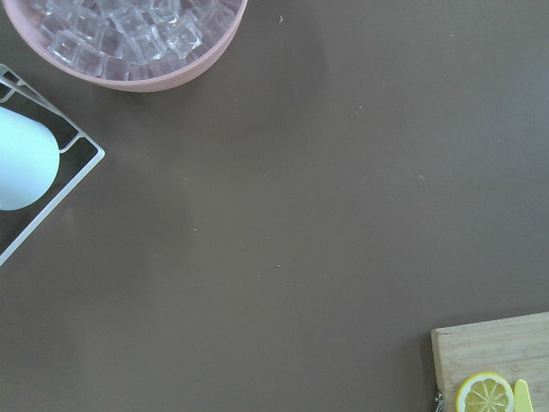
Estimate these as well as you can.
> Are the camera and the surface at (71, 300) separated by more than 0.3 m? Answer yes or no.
yes
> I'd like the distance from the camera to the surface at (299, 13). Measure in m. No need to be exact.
0.42 m
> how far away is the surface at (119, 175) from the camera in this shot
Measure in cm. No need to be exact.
40 cm
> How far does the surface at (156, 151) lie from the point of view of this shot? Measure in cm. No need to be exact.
40 cm
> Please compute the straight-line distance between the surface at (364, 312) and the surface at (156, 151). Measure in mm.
266 mm
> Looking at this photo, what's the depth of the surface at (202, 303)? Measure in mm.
397 mm
